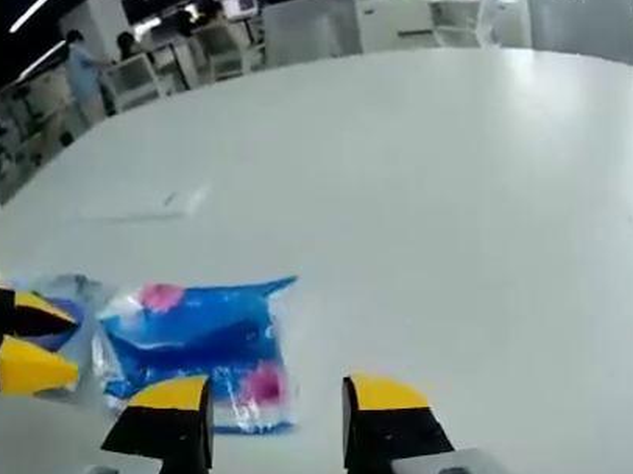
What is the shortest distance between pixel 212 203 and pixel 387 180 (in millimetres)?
181

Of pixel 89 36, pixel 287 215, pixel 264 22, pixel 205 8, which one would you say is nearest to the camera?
pixel 287 215

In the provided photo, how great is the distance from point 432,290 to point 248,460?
151mm

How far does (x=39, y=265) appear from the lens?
32.6cm

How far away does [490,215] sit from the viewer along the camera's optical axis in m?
0.244

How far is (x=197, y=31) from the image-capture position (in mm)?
2236

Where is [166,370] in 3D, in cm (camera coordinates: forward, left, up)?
(18.3, 9.4, -8.7)

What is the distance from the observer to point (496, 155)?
30.3cm

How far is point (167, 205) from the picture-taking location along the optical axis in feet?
1.173

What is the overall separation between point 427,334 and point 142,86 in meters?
3.063

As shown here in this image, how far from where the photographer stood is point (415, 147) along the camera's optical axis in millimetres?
341

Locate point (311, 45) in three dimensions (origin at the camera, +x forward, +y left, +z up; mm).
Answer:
(1230, 0, 803)

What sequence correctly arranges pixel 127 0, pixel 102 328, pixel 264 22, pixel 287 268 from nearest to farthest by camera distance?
pixel 102 328, pixel 287 268, pixel 264 22, pixel 127 0

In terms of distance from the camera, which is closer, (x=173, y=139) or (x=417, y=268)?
(x=417, y=268)

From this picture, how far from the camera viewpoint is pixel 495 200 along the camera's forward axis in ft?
0.838

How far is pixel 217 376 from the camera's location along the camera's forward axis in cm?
17.9

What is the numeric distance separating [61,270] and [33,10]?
5.346m

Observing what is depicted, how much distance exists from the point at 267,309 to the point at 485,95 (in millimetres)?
447

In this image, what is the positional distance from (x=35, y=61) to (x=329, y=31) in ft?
16.422

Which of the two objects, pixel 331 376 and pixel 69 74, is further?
pixel 69 74

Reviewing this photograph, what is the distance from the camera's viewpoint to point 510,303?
0.184 meters

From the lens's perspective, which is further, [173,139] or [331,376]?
[173,139]

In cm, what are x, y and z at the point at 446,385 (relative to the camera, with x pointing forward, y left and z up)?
(15.7, -7.3, -8.0)
